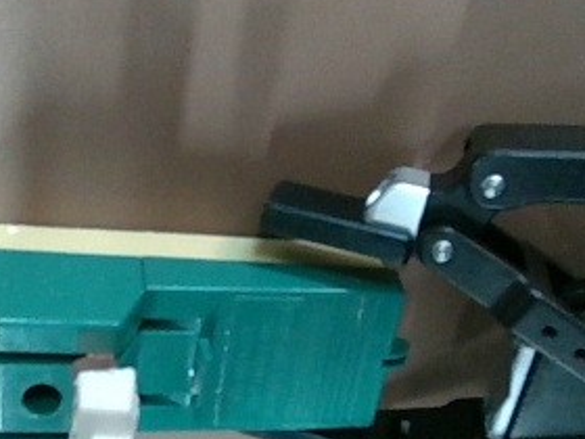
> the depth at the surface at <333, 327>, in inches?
8.0 inches
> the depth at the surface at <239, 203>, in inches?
8.5 inches
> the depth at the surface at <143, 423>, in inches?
7.9 inches
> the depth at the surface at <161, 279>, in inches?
7.4 inches
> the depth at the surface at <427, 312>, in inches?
9.6 inches
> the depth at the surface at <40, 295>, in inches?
6.9 inches
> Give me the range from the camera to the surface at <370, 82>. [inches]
8.3 inches
